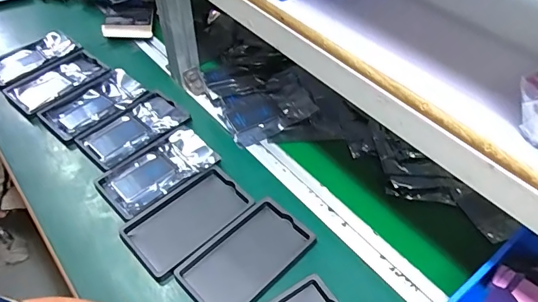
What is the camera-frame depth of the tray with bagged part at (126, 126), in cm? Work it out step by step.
Edge pixels: (89, 158), (175, 104)
Real size across the view ≈ 16.2 cm
Apparent size = √((175 - 89)² + (158 - 104)²) = 102 px
Focal length ≈ 430 px
Distance from the camera = focal length · real size / apparent size = 430 · 16.2 / 102 = 68.3 cm
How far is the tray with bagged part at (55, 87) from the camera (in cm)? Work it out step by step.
Edge pixels: (13, 104), (100, 61)
Real size across the view ≈ 17.2 cm
Apparent size = √((100 - 13)² + (104 - 61)²) = 97 px
Distance from the camera = focal length · real size / apparent size = 430 · 17.2 / 97 = 76.2 cm
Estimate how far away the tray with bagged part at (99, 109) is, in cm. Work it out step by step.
Edge pixels: (52, 131), (137, 80)
Real size across the view ≈ 16.6 cm
Apparent size = √((137 - 52)² + (131 - 80)²) = 99 px
Distance from the camera = focal length · real size / apparent size = 430 · 16.6 / 99 = 72.1 cm
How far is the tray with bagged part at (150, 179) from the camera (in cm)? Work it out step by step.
Edge pixels: (108, 202), (203, 140)
Real size across the view ≈ 16.4 cm
Apparent size = √((203 - 108)² + (202 - 140)²) = 113 px
Distance from the camera = focal length · real size / apparent size = 430 · 16.4 / 113 = 62.4 cm
